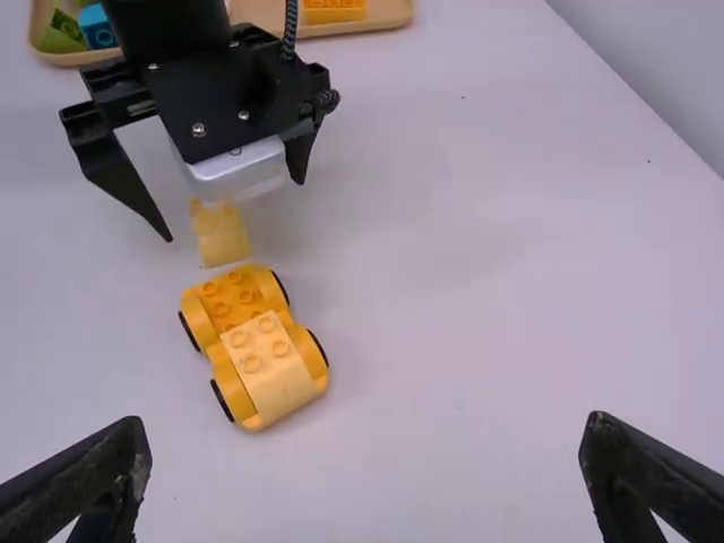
Discarding the one that sits lower in the picture, which of the pale yellow block at <265, 356> or the small yellow studded plastic block at <220, 229> is kept? the small yellow studded plastic block
Tearing strips off a print of this image starting at its top, which of the small yellow studded plastic block at <220, 229> or the pale yellow block at <265, 356> is torn away first? the small yellow studded plastic block
